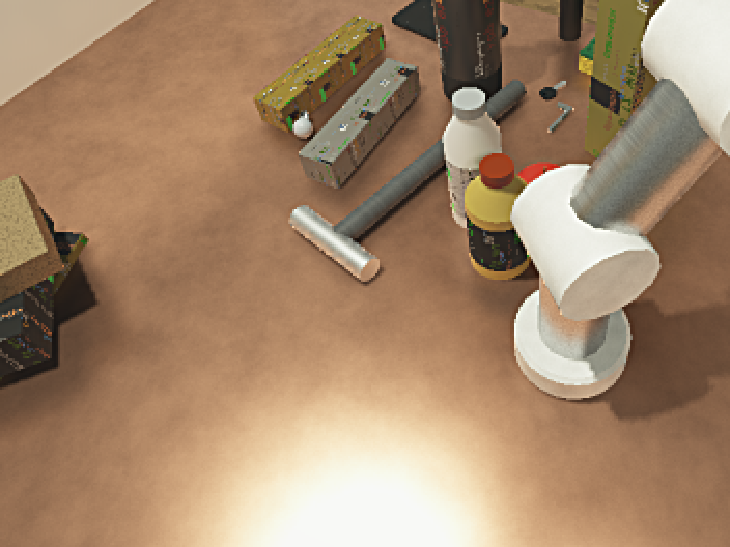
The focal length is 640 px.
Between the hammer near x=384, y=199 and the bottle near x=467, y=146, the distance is 0.136 m.
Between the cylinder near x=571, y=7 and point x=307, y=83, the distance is 0.349 m.
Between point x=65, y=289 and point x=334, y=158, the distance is 0.304 m.
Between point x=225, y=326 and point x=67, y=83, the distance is 0.507 m.
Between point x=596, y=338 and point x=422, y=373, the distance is 0.160 m.
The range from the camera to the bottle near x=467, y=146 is 0.567 m.
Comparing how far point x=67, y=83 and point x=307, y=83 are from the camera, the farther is point x=67, y=83.
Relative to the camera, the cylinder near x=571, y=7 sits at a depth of 0.764 m.
